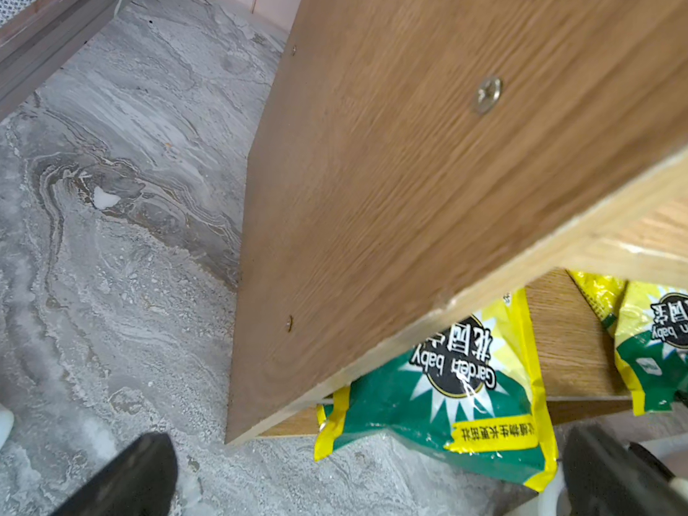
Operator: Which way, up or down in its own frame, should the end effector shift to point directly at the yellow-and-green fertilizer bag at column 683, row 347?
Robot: down
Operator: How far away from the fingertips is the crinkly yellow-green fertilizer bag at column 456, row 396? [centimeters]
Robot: about 9.8 centimeters
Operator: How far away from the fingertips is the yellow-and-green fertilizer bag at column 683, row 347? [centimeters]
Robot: about 25.7 centimeters
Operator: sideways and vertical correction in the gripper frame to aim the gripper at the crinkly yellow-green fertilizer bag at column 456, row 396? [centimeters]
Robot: right: 3.8 centimeters; down: 6.3 centimeters
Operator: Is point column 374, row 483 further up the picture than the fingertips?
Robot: no
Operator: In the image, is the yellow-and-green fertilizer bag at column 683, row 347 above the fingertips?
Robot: yes
